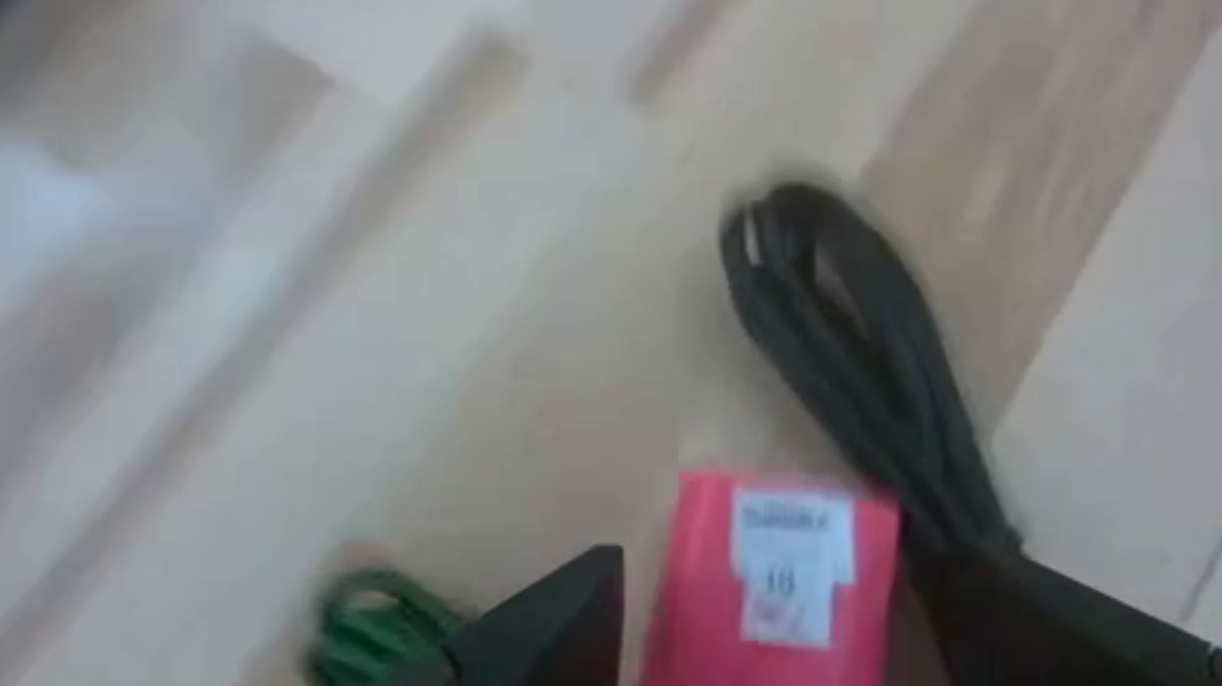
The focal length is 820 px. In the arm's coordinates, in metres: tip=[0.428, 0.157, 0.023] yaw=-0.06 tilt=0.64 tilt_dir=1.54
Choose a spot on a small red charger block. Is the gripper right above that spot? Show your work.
Small red charger block: pixel (765, 639)
Where the gripper would land: (800, 574)
Error right in the image ≈ -0.005 m
Error up in the image ≈ -0.008 m
Image right, in the arm's axes = (cos(yaw), sin(yaw)) = (cos(-0.06), sin(-0.06)) = (0.998, -0.060)
Image up, in the arm's axes = (-sin(yaw), cos(yaw)) = (0.060, 0.998)
Move = error right * image right + error up * image up = -0.005 * (0.998, -0.060) + (-0.008) * (0.060, 0.998) = (-0.005, -0.008) m
Goal = tip + move = (0.428, 0.157) + (-0.005, -0.008) = (0.423, 0.149) m
Distance to move = sqrt((-0.005)^2 + (-0.008)^2) = 0.009 m
Lined up (within 0.02 m)? 0.009 < 0.02, so yes
